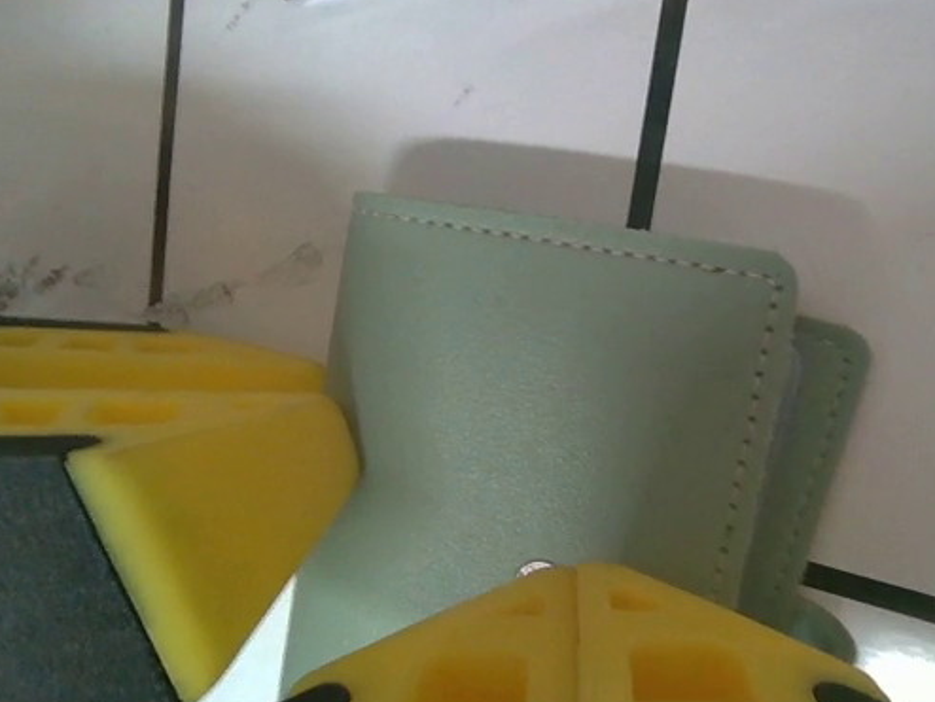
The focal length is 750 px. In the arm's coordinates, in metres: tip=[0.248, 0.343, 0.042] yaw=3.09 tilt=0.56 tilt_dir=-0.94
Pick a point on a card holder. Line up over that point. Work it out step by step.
Card holder: pixel (544, 417)
Going straight down, the gripper lands at: (643, 534)
Gap right in the picture ≈ -0.008 m
Gap up in the picture ≈ 0.022 m
Picture right, in the arm's axes = (cos(yaw), sin(yaw)) = (cos(3.09), sin(3.09)) = (-0.999, 0.052)
Picture up, in the arm's axes = (-sin(yaw), cos(yaw)) = (-0.052, -0.999)
Move = gap right × picture right + gap up × picture up = -0.008 × (-0.999, 0.052) + 0.022 × (-0.052, -0.999) = (0.007, -0.022) m
Goal = tip + move = (0.248, 0.343) + (0.007, -0.022) = (0.255, 0.321) m
Length of the move = √(0.007² + (-0.022)²) = 0.023 m
Lined up already (within 0.02 m)? 0.023 ≥ 0.02, so no
